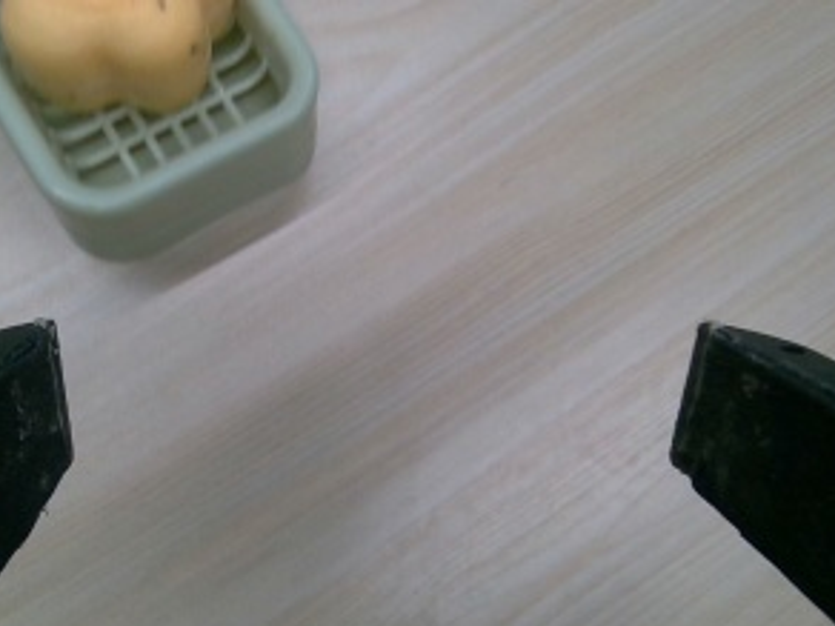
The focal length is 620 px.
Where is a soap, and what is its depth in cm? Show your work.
Position in the image: (110, 47)
Edges: (10, 57), (210, 57)
Size in pixels = 210 − 10 = 200 px
Real size ≈ 5.0 cm
Depth = focal length × real size ÷ size in pixels = 620 × 5.0 ÷ 200 = 15.5 cm
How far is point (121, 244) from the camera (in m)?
0.179
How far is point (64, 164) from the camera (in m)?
0.170
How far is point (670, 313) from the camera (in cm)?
20.9
